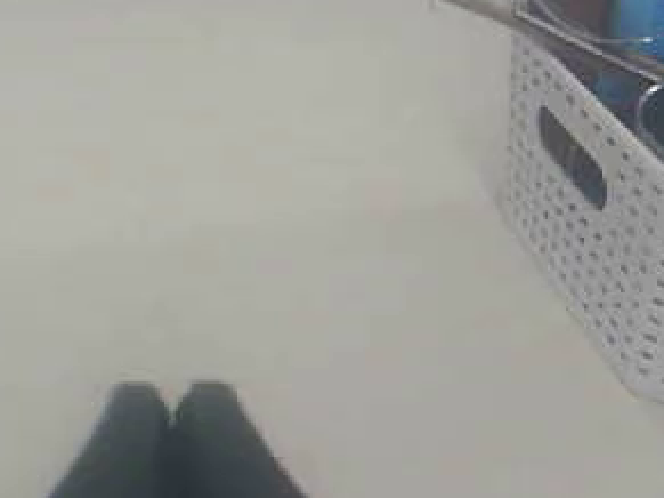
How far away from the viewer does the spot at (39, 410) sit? ~37.7 centimetres.
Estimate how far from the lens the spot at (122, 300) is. ~42.5 centimetres.
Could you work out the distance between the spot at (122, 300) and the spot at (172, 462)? ~33.5 centimetres.
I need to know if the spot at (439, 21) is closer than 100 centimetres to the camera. Yes.
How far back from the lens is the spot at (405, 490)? ~35.9 centimetres.
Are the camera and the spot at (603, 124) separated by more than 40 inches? No.
